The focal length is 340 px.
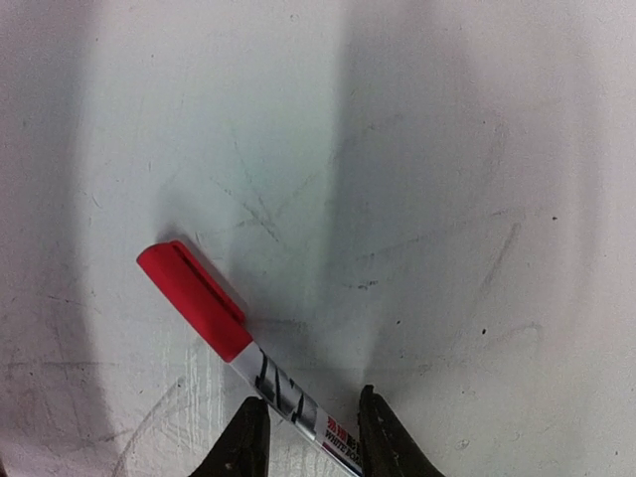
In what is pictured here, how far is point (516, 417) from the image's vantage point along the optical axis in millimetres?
92

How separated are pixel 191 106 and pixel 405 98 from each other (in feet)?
0.227

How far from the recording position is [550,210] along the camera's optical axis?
89 mm

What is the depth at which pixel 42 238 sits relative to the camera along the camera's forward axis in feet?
0.380

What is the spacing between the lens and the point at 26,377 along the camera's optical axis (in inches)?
4.80

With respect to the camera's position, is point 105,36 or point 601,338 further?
point 105,36

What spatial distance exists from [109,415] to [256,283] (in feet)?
0.302

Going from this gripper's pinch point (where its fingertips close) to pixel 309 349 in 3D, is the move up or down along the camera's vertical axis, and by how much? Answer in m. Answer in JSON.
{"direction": "up", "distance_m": 0.018}

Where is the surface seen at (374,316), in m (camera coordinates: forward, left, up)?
(0.098, -0.019, -0.023)

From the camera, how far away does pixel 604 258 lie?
0.086 m

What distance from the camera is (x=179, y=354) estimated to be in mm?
107

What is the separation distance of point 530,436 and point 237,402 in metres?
0.106

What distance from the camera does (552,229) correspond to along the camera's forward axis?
89mm

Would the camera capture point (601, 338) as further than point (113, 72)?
No

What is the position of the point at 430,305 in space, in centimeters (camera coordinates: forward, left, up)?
(9.5, -3.5, -2.0)

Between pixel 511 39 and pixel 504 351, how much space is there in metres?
0.103

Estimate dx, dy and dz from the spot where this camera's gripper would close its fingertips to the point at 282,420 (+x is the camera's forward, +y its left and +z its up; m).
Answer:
(0.009, 0.011, -0.009)

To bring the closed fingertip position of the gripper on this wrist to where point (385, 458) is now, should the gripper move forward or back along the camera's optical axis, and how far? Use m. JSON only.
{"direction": "back", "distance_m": 0.027}

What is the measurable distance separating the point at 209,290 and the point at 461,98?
0.097 metres

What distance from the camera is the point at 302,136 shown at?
3.90 inches

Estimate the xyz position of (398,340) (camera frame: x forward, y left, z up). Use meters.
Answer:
(0.097, -0.026, -0.030)

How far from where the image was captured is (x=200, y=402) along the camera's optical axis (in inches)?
4.20

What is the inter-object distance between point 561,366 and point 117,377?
0.163m

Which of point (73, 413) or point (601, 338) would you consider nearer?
point (601, 338)

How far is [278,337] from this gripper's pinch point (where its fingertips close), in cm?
2.5
